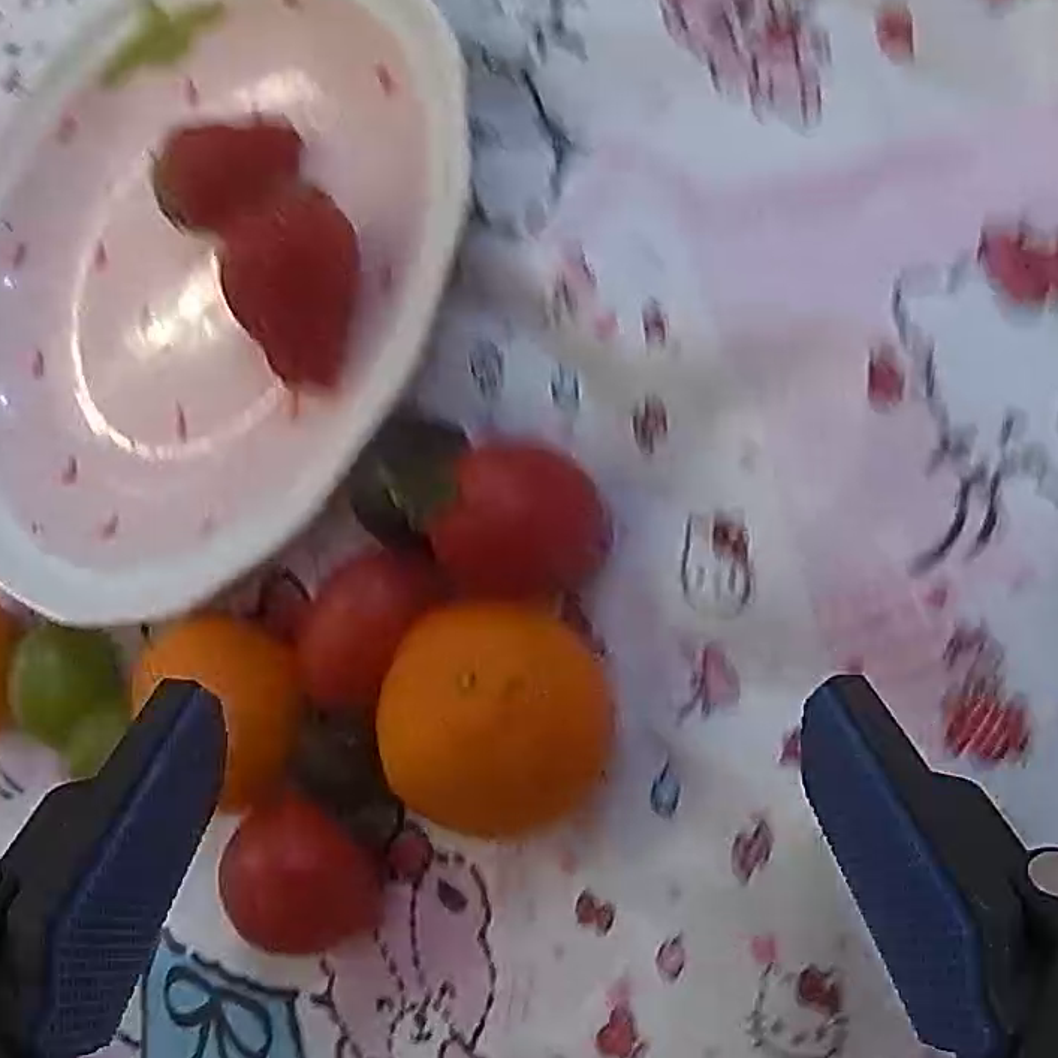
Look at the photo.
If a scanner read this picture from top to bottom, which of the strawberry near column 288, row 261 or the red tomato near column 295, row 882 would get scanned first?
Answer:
The strawberry.
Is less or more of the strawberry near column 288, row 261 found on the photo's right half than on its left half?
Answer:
Less.
